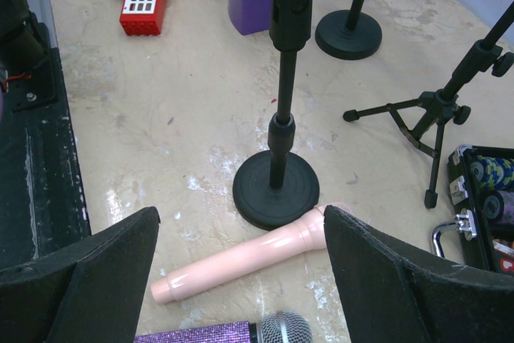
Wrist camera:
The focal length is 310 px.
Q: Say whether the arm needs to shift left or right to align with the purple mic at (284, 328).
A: Right, I think.
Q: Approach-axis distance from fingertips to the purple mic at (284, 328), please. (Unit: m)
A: It's 0.011 m.
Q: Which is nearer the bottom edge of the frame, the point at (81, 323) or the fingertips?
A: The point at (81, 323) is nearer the bottom of the frame than the fingertips.
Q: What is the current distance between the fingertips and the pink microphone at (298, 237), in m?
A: 0.201 m away.
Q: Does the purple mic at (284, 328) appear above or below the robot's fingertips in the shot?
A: In the shot, the purple mic at (284, 328) is below the robot's fingertips.
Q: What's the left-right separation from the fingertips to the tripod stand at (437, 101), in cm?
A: For the tripod stand at (437, 101): 21.9 cm right.
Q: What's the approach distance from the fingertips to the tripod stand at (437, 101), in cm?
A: Looks like 21.0 cm.
